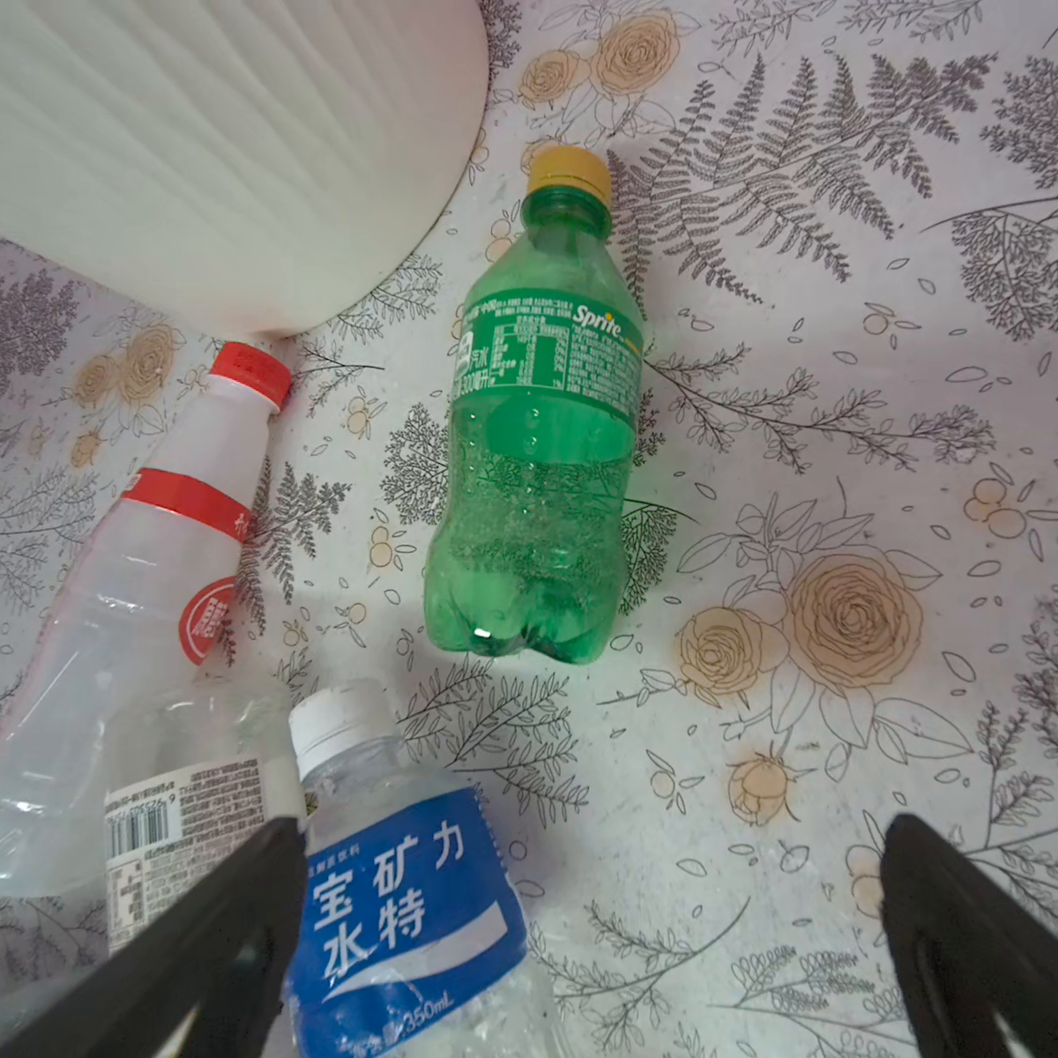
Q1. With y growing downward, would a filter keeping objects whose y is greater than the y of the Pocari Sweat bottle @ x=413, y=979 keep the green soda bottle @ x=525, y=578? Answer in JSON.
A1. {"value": "no"}

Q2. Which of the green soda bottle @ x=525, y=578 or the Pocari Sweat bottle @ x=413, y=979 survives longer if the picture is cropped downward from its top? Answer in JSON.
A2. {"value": "the Pocari Sweat bottle"}

